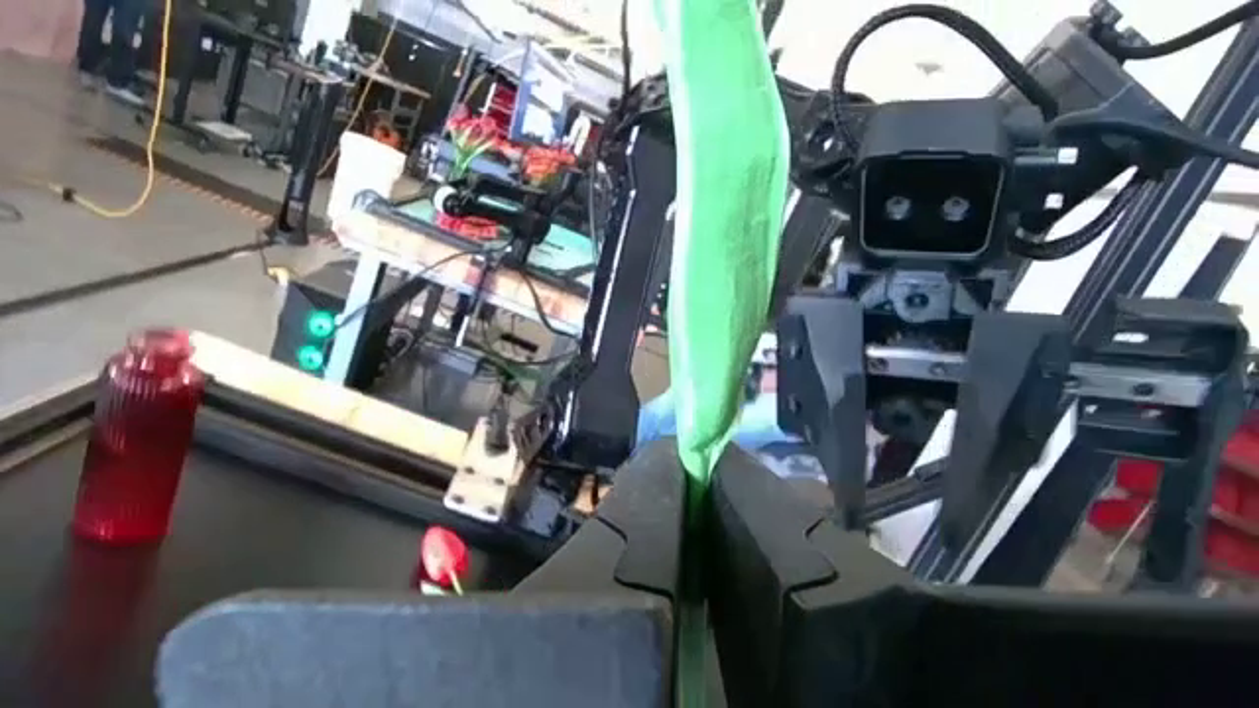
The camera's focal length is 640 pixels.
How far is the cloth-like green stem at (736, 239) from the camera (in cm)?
9.7
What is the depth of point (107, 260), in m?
2.635
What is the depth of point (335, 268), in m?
2.160
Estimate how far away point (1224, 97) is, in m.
0.470
